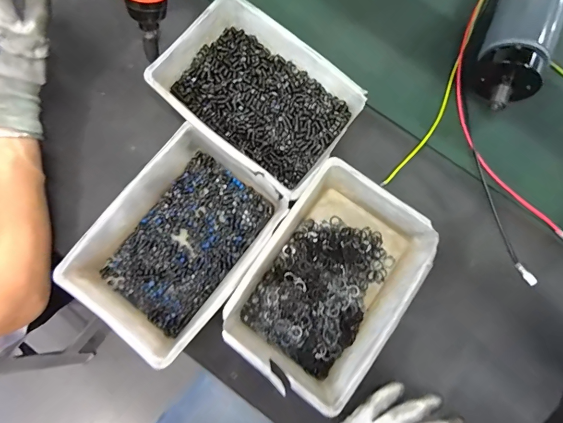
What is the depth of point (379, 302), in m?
0.336
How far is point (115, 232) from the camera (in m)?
0.345
